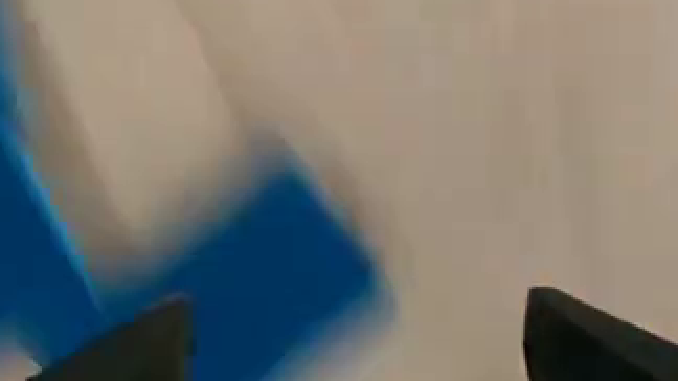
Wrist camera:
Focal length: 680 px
Prompt: How big is the depth gap between the spot at pixel (664, 166) and the spot at pixel (7, 74)? [millimetres] No need to be exact. Use a full sentence.
Response: Seen from the camera, the spot at pixel (664, 166) lies further off than the spot at pixel (7, 74) by about 53 millimeters.

Prompt: What is the Euclidean distance between the spot at pixel (7, 74) and the spot at pixel (367, 289)? [millimetres] No need to be exact. Use a full sentence.
Response: Taking depth into account, the spot at pixel (7, 74) and the spot at pixel (367, 289) are 144 millimeters apart.

Prompt: distance between the spot at pixel (329, 342) and the spot at pixel (373, 99)? [millimetres] No need to be exact. Use a full sentence.
Response: distance from the spot at pixel (329, 342) to the spot at pixel (373, 99) is roughly 89 millimeters

Prompt: Which is at a greater distance from the camera, the spot at pixel (670, 229) or the spot at pixel (153, 86)? Use a full sentence.
Response: Between the spot at pixel (670, 229) and the spot at pixel (153, 86), the more distant from the lens is the spot at pixel (670, 229).

Prompt: At what distance from the camera does the spot at pixel (367, 289) appear? [millimetres] No need to be exact. Use a full sentence.
Response: From the viewpoint of this photo, the spot at pixel (367, 289) is 247 millimeters away.

Prompt: what is distance between the spot at pixel (153, 86) and the spot at pixel (670, 229)
[millimetres] No need to be exact. Use a full sentence.
Response: The straight-line distance between the spot at pixel (153, 86) and the spot at pixel (670, 229) is 203 millimeters.

Prompt: How far back from the lens is the spot at pixel (373, 99)? [millimetres] No need to be exact. Use a full sentence.
Response: The spot at pixel (373, 99) lies at roughly 241 millimeters from the camera.

Prompt: i need the depth for the spot at pixel (329, 342)
[millimetres] No need to be exact. Use a full sentence.
Response: The range from the camera to the spot at pixel (329, 342) is 247 millimeters.

